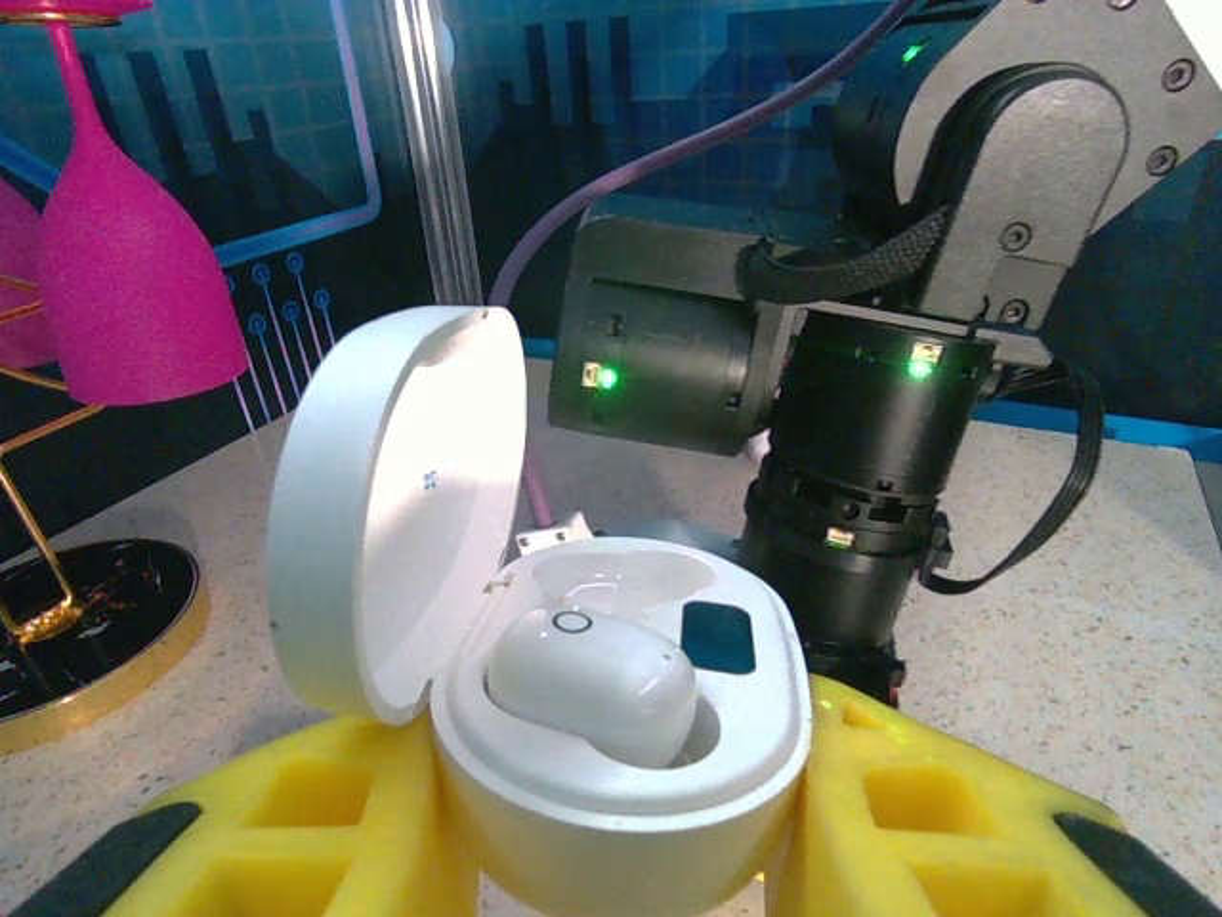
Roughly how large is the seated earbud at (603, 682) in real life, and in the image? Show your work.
True size ~ 1.9 cm
Endpoints: (500, 637), (691, 720)
Apparent size = sqrt((691 - 500)**2 + (720 - 637)**2) = 208 px
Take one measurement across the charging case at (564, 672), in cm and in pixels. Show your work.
True size ~ 5.7 cm
Endpoints: (304, 399), (755, 874)
Apparent size = sqrt((755 - 304)**2 + (874 - 399)**2) = 655 px
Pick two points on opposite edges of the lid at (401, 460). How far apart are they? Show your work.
True size ~ 3.8 cm
Endpoints: (351, 713), (432, 307)
Apparent size = sqrt((432 - 351)**2 + (713 - 307)**2) = 414 px
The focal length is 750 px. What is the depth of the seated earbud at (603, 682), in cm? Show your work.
Distance = focal length * true size / apparent size = 750 * 1.9 / 208 = 6.9 cm
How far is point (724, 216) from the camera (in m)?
0.208
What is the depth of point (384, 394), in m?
0.060
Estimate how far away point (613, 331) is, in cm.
19.8
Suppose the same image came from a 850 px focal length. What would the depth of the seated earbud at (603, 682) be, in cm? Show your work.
Distance = focal length * true size / apparent size = 850 * 1.9 / 208 = 7.8 cm
